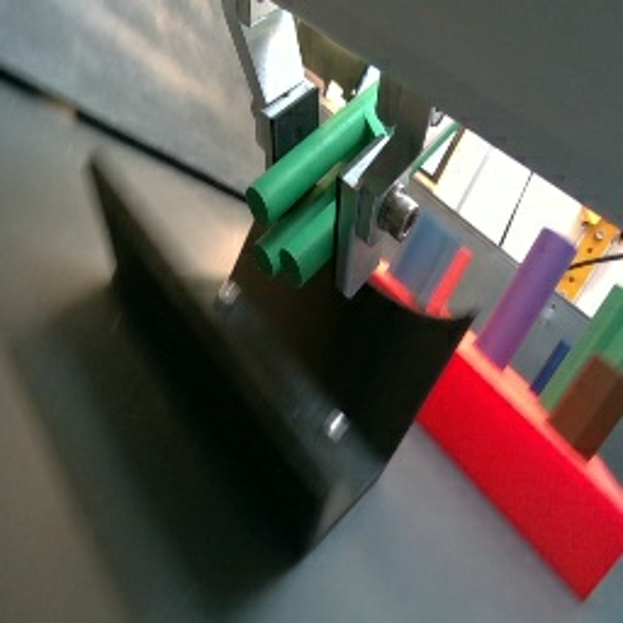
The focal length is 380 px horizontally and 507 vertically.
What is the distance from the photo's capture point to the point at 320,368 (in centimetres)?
19.6

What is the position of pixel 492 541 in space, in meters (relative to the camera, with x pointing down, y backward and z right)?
(0.098, -0.213, 0.107)

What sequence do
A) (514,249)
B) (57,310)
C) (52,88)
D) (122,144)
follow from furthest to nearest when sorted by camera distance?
(514,249) → (122,144) → (52,88) → (57,310)

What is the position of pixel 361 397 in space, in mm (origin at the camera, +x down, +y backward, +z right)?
(32, -185, 28)

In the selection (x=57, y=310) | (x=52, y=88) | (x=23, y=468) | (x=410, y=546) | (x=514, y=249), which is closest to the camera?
(x=23, y=468)

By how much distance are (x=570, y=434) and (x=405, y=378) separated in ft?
0.528

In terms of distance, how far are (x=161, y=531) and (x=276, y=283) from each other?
0.422 feet

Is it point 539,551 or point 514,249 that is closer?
point 539,551

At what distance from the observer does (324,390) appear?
19.4 centimetres

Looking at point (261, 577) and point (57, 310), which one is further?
point (57, 310)

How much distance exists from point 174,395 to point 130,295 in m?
0.036

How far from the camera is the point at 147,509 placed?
0.322ft

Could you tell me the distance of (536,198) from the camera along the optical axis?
611 millimetres

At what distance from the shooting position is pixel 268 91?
12.7 centimetres

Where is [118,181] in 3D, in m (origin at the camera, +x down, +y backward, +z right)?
(-0.034, -0.132, -0.065)

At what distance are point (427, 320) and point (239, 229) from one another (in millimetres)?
224

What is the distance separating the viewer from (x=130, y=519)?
94mm

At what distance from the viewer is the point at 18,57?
25.1cm

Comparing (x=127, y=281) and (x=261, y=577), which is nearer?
(x=261, y=577)

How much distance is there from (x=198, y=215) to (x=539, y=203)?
56.1cm

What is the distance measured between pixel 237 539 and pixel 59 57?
0.297m

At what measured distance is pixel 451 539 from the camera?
186 millimetres

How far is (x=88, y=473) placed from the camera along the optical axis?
9.5cm
